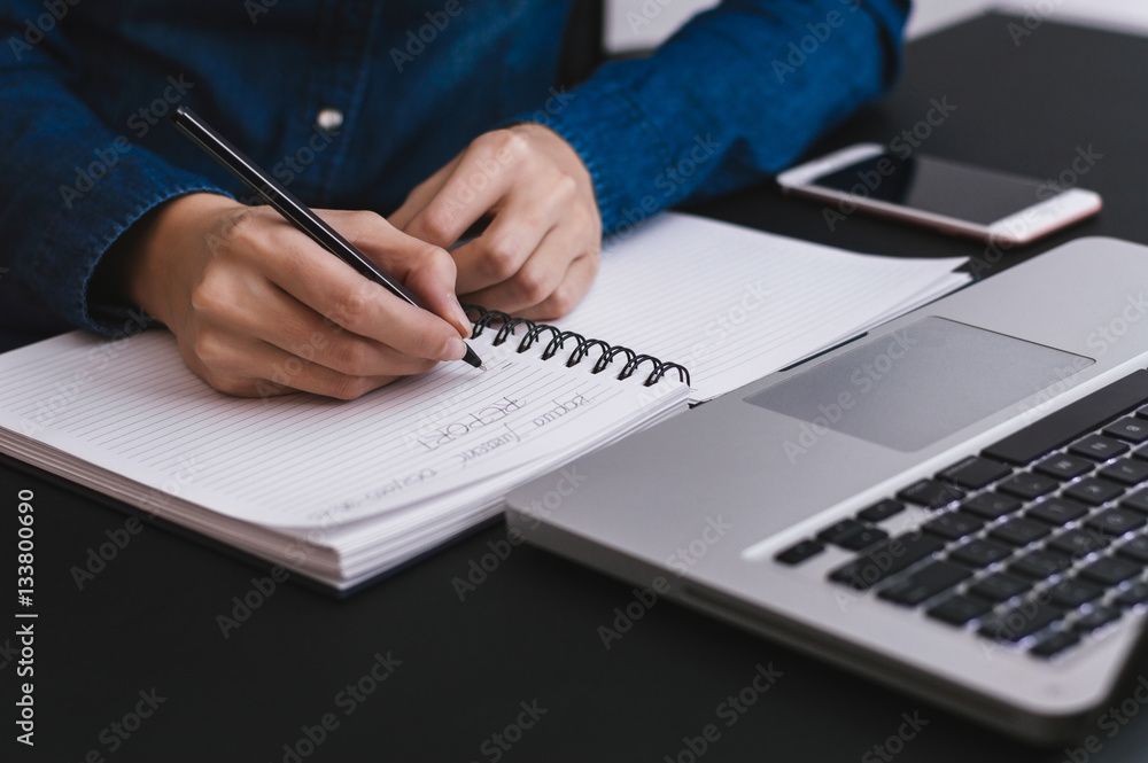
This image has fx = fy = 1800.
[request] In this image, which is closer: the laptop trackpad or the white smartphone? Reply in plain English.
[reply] The laptop trackpad, I think.
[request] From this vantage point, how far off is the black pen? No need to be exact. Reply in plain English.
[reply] Close to 532 mm.
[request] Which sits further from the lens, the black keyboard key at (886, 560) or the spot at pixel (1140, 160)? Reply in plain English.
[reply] I'd go with the spot at pixel (1140, 160).
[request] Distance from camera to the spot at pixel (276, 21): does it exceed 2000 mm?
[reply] Nope
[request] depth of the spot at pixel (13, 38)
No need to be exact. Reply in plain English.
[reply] 683 mm, roughly.
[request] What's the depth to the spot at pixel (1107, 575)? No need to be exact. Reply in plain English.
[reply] Its depth is about 418 mm.
